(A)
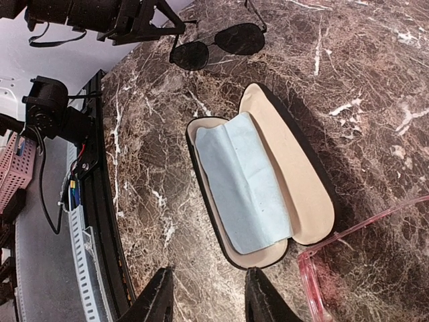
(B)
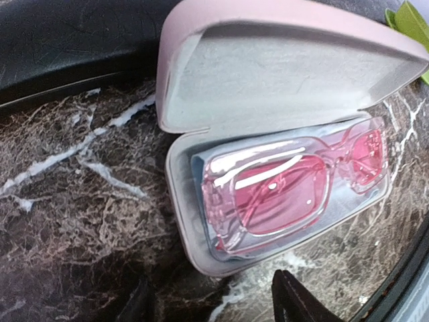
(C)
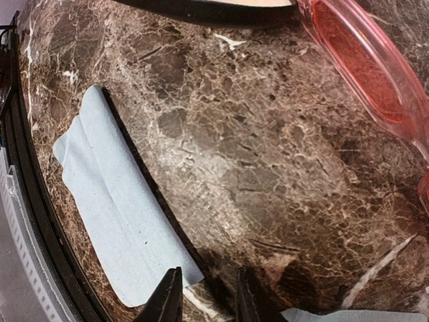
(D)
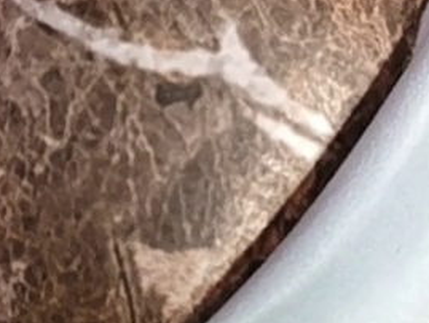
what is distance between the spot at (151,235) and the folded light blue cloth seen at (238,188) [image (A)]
127 millimeters
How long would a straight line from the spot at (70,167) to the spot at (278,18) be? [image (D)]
48 millimeters
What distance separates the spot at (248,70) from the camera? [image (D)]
102 millimeters
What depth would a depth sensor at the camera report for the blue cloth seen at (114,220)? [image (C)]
127 millimeters
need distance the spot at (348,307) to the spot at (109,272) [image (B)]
167 millimeters
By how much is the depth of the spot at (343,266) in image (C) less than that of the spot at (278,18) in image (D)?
24 millimeters
